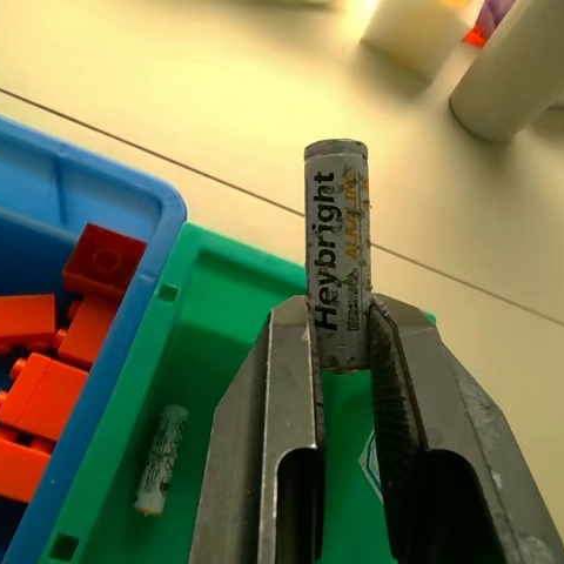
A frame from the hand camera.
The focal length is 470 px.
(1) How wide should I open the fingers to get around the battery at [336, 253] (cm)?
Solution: The width of the battery at [336, 253] is 1.3 centimetres.
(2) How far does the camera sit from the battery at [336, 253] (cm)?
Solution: In camera coordinates, the battery at [336, 253] has a depth of 9.3 centimetres.
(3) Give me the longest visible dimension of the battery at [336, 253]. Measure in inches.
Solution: The overall length of the battery at [336, 253] works out to 1.8 inches.
